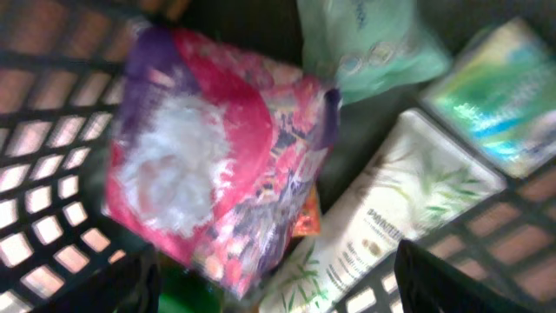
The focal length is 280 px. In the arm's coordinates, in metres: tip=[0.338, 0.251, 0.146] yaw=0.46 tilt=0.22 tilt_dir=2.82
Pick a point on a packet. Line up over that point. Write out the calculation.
Packet: at (421, 183)
Where the gripper would land: (292, 198)
Offset right in the picture ≈ 0.076 m
Offset up in the picture ≈ -0.006 m (measured in the arm's xy plane; from this camera angle, the point appears above the landing spot)
Picture right, in the arm's axes = (cos(yaw), sin(yaw)) = (cos(0.46), sin(0.46)) = (0.896, 0.444)
Picture up, in the arm's axes = (-sin(yaw), cos(yaw)) = (-0.444, 0.896)
Move = offset right * picture right + offset up * picture up = 0.076 * (0.896, 0.444) + (-0.006) * (-0.444, 0.896) = (0.071, 0.028) m
New position = tip + move = (0.338, 0.251) + (0.071, 0.028) = (0.409, 0.279) m
Distance to move = sqrt(0.071^2 + 0.028^2) = 0.076 m
Lined up to begin with (within 0.02 m)? 0.076 >= 0.02, so no
